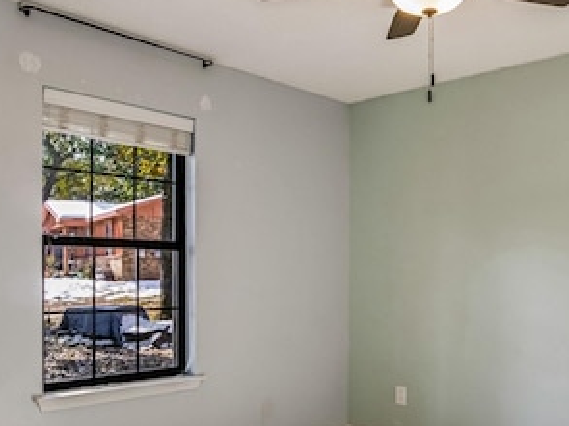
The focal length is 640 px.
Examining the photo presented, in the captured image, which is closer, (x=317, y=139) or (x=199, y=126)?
(x=199, y=126)

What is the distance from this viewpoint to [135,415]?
3297 mm

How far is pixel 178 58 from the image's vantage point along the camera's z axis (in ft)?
12.0

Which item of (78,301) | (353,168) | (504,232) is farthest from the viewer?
(353,168)

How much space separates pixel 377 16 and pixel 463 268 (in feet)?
5.41

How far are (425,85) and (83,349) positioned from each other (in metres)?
2.66

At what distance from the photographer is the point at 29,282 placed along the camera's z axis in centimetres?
298

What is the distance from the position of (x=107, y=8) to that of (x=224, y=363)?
1977mm

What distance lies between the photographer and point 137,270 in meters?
3.48

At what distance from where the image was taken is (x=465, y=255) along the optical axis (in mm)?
3965

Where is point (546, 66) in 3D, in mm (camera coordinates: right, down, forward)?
(1487, -817, 3704)

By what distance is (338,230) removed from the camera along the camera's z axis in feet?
14.9

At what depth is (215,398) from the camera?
367 cm

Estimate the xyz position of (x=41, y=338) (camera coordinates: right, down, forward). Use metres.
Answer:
(-1.13, 0.59, 2.99)

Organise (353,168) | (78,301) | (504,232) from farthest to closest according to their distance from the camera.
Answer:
(353,168) > (504,232) > (78,301)

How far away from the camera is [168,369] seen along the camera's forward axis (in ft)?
11.8

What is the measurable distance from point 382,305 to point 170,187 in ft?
5.46

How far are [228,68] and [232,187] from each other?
27.5 inches

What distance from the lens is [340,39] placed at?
3466mm

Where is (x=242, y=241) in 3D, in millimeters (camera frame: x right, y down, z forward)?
(-254, 184, 3911)

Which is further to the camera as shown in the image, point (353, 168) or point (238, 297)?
point (353, 168)

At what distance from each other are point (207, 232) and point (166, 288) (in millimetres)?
395
